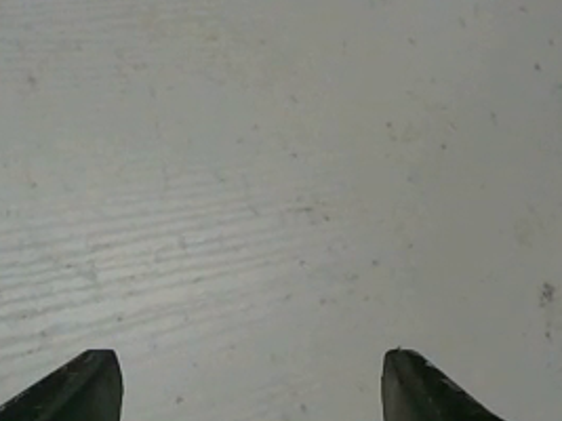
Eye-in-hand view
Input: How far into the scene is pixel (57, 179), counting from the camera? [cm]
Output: About 25.7 cm from the camera.
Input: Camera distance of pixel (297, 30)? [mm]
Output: It's roughly 323 mm from the lens.
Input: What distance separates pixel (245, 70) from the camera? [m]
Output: Roughly 0.304 m.
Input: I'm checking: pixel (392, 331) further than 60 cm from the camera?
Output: no
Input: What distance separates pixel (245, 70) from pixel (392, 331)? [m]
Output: Just about 0.110 m.
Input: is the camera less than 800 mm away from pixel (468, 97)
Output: yes
